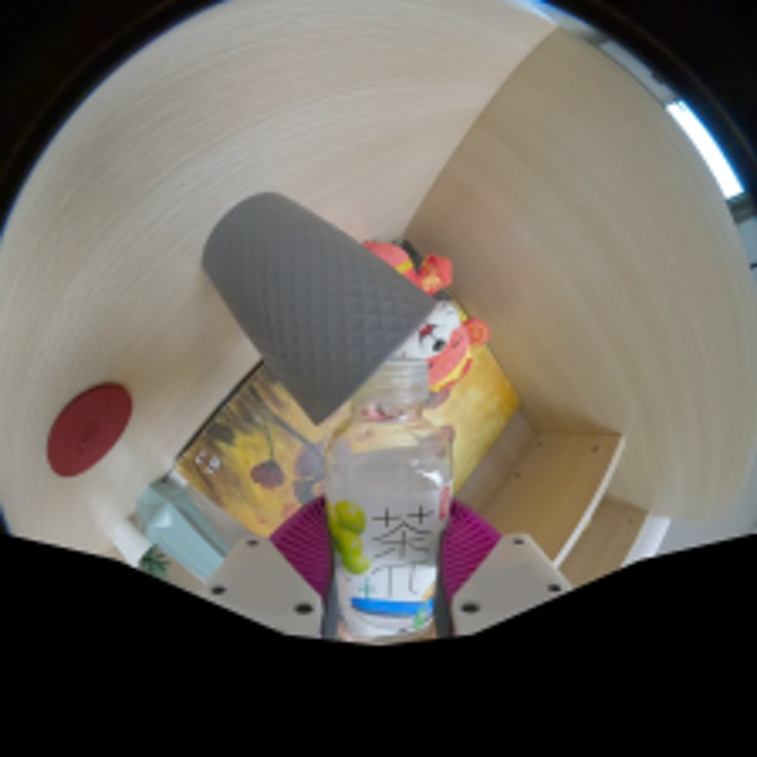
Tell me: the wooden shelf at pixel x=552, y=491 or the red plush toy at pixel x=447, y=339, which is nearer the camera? The red plush toy.
